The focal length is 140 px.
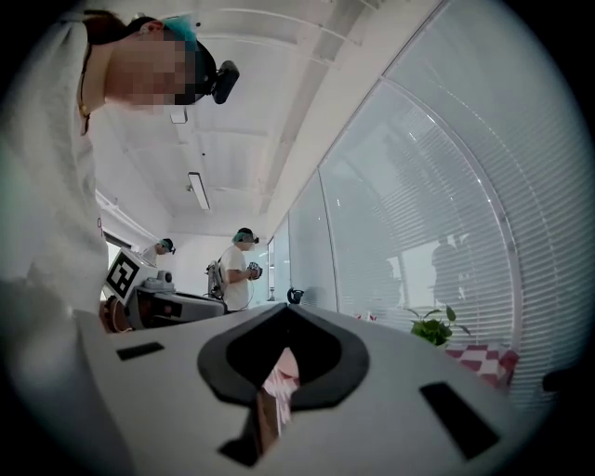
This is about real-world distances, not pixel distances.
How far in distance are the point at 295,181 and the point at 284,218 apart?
2.422 feet

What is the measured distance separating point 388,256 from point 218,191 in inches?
148.96

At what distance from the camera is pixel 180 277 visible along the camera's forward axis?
3175 mm

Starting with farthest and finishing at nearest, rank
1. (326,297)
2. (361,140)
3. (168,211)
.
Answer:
(168,211) > (326,297) > (361,140)

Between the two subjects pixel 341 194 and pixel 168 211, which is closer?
pixel 341 194

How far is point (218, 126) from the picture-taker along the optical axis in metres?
1.81

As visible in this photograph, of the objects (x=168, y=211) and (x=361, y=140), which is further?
(x=168, y=211)

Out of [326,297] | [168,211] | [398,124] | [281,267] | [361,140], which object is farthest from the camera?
[168,211]

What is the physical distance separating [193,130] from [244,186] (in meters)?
1.71

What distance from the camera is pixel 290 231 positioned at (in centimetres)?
231.6

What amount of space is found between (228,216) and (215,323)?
4.56 m

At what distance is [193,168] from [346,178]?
2929 mm

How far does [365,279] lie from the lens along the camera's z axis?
834 millimetres

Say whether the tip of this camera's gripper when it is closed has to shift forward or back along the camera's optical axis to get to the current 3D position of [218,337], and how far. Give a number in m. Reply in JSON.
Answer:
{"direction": "back", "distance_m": 0.052}

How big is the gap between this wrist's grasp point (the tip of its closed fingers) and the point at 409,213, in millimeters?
797

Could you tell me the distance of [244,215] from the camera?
14.092 ft

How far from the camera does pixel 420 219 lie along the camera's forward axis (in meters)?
0.53

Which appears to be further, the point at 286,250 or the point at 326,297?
the point at 286,250

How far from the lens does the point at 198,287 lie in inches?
127.12

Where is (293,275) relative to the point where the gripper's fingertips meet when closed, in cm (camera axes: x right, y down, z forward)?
(4.6, 54.4, 195.4)

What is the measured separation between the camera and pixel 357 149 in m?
0.93

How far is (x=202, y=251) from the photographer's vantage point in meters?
3.60

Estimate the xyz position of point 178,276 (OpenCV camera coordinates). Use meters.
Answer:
(-3.086, 1.115, 3.161)

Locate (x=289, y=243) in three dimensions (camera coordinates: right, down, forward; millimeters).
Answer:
(-19, 118, 2310)

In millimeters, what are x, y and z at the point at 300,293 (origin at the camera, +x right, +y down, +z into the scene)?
(114, 648, 1513)

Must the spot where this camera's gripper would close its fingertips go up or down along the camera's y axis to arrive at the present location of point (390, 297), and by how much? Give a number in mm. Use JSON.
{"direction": "down", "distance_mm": 285}

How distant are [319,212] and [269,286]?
9.467ft
